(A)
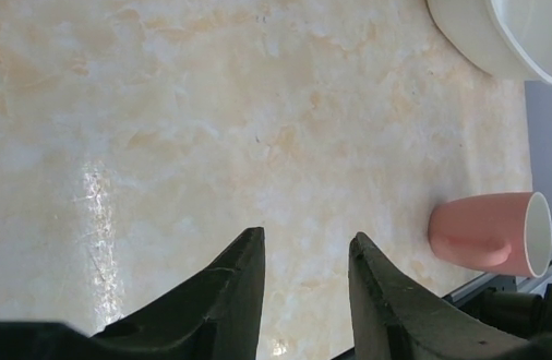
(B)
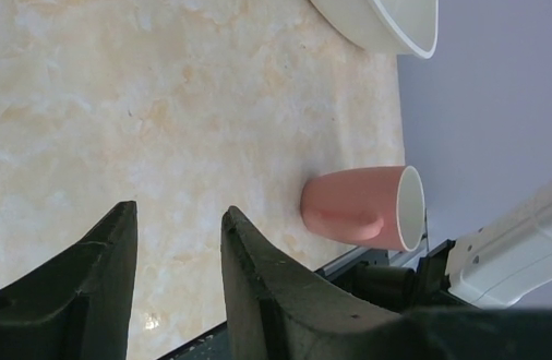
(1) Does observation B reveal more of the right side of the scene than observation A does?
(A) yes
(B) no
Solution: A
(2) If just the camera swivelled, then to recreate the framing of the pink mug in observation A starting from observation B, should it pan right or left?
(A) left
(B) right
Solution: A
